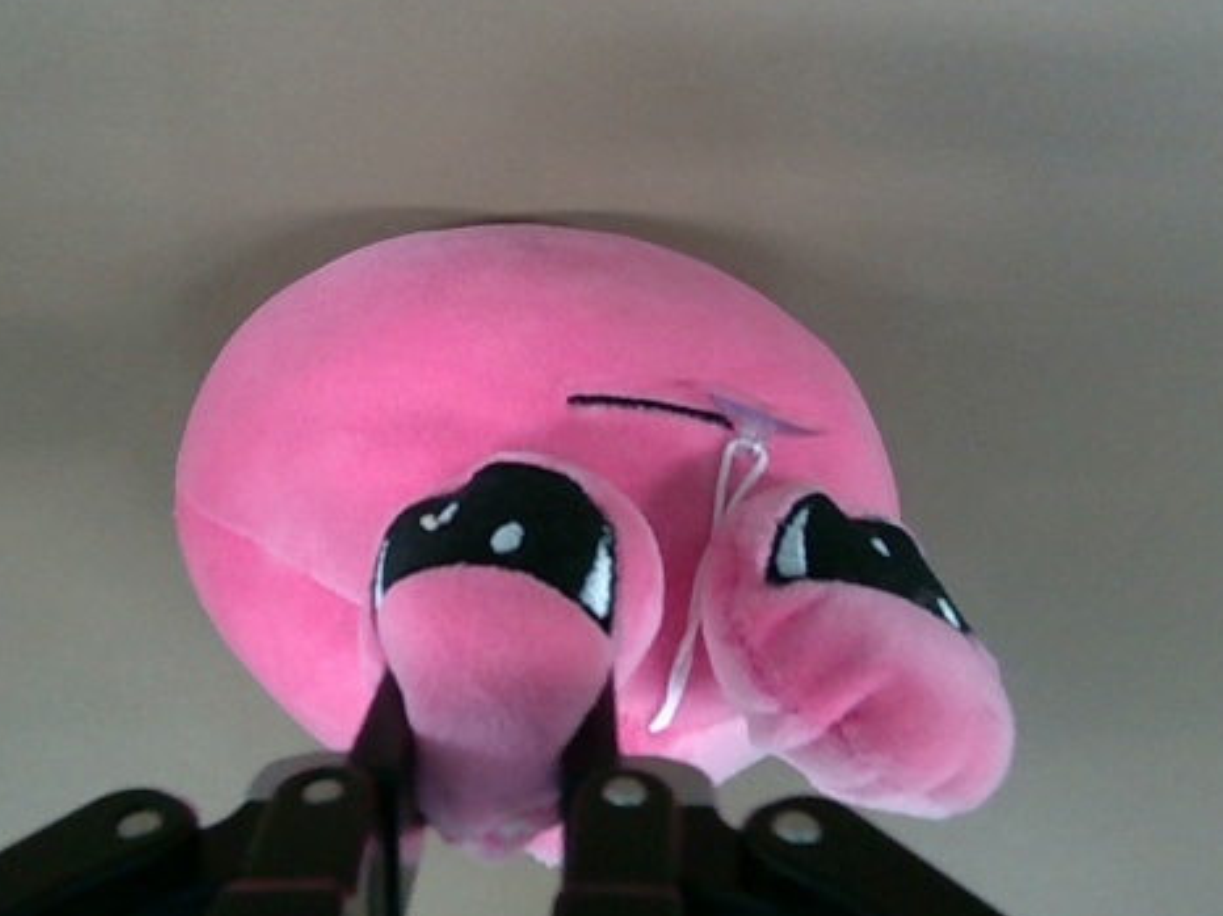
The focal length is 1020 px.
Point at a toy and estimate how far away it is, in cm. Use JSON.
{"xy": [505, 465], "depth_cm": 16.6}
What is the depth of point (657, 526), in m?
0.18
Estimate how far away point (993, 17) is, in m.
0.28
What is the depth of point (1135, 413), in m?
0.34
